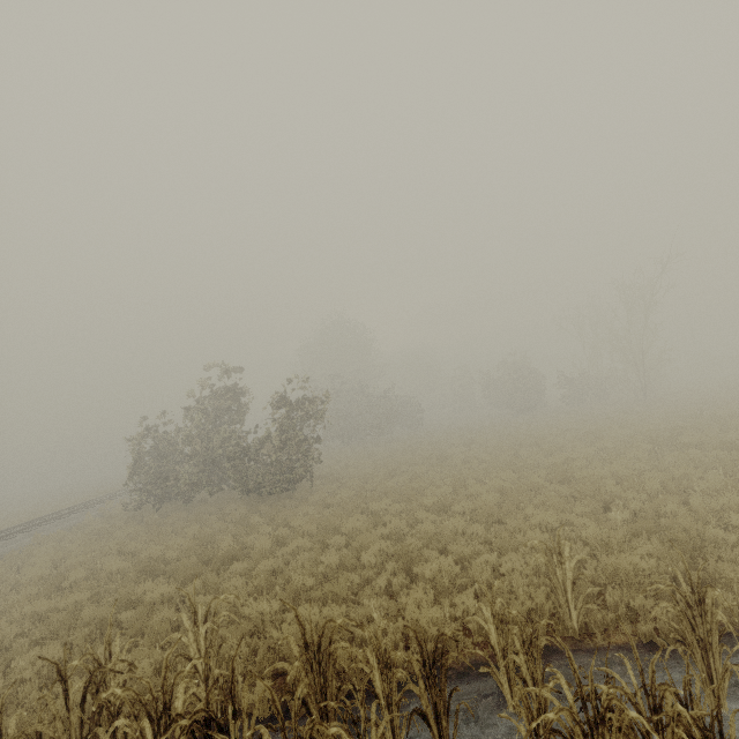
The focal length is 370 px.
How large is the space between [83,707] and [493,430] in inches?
1097

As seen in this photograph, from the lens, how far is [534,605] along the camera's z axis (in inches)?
211

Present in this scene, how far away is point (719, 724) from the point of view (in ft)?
8.72

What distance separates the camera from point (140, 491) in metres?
19.2

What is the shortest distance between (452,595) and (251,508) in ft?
36.0

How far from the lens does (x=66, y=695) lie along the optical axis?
373 centimetres

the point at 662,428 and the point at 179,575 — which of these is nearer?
the point at 179,575

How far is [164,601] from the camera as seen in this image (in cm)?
811

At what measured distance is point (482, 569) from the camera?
7004 mm

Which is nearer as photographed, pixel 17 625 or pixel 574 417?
pixel 17 625

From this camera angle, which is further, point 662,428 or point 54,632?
point 662,428

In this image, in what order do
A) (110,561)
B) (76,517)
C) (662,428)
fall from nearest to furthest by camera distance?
(110,561), (662,428), (76,517)

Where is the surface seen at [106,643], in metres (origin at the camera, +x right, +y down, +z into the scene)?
(-3.04, 3.17, 4.27)

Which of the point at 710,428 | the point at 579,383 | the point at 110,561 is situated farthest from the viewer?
the point at 579,383

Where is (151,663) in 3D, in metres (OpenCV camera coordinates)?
(-3.52, 4.75, 5.98)

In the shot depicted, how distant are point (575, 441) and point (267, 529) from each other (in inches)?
562
